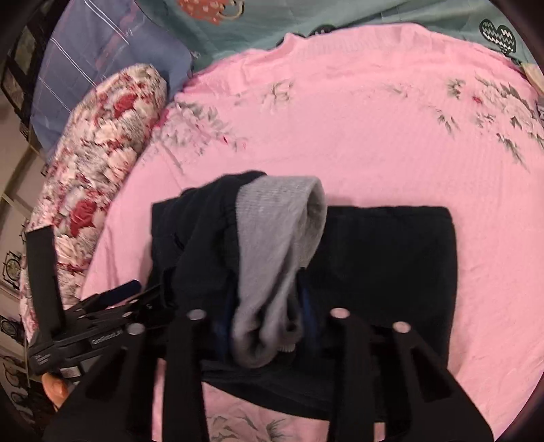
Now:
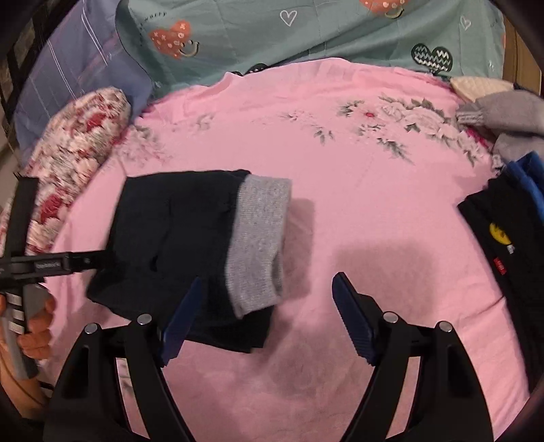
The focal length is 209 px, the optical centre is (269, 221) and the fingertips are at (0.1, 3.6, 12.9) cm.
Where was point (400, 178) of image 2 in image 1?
[525, 190]
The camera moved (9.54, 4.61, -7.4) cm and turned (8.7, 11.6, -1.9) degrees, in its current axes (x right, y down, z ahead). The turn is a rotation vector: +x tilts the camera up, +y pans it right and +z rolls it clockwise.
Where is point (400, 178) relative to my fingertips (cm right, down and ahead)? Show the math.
In image 1: (525, 190)
Lens distortion: too large to triangulate
Depth ≈ 21.7 cm
Right of the camera ≈ 16.1 cm
Down from the camera ≈ -5.3 cm
From the fingertips = (right, down, depth) - fingertips = (16.1, -5.3, 21.7) - (0.1, 3.6, 12.9) = (16.0, -8.9, 8.8) cm
Is that point where the fingertips would close? no
